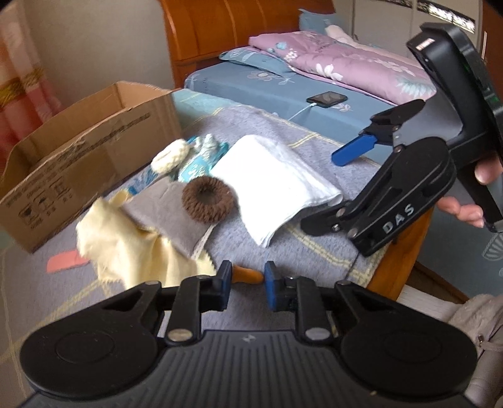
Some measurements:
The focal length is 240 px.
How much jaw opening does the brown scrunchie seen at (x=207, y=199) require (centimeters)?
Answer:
It measures about 4.2 centimeters.
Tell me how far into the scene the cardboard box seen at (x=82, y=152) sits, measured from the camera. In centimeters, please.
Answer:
Somewhere near 19.1 centimeters.
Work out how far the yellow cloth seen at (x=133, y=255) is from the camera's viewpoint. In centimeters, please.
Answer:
14.9 centimeters.
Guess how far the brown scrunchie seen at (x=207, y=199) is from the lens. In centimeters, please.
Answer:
19.7 centimeters.
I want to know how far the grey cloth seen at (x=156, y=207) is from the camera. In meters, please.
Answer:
Close to 0.182 meters.
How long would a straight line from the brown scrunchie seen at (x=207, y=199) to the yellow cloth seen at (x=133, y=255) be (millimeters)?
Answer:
~78 millimeters
